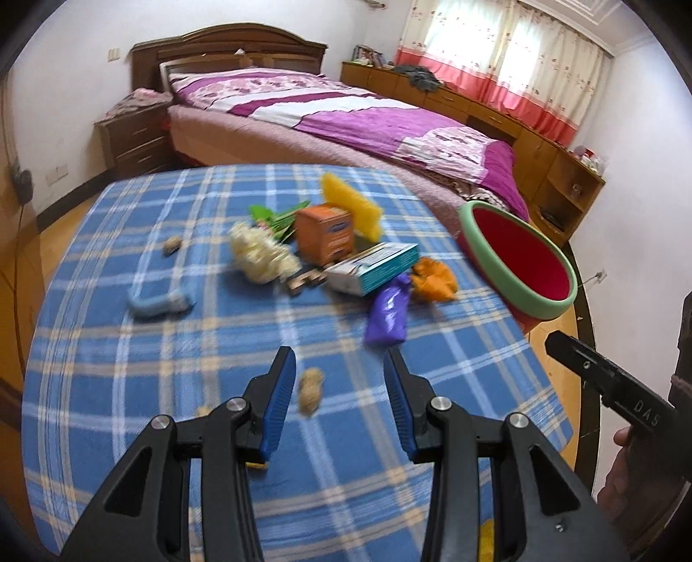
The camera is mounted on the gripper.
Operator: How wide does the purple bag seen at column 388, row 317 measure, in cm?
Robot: About 3.2cm across.
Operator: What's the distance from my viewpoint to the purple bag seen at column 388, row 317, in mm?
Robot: 225mm from the camera.
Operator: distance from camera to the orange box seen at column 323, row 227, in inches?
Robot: Close to 9.5in.
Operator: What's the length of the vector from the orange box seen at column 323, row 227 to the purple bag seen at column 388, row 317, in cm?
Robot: About 10.1cm, straight-line.
